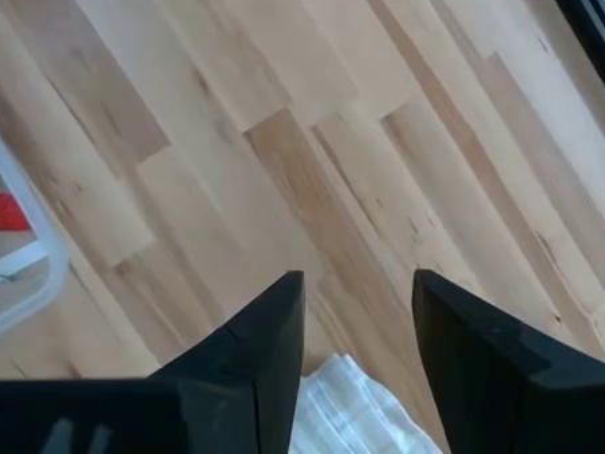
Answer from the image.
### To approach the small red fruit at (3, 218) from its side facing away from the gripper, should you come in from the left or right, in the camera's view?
Left

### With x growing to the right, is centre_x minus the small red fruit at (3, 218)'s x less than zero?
No

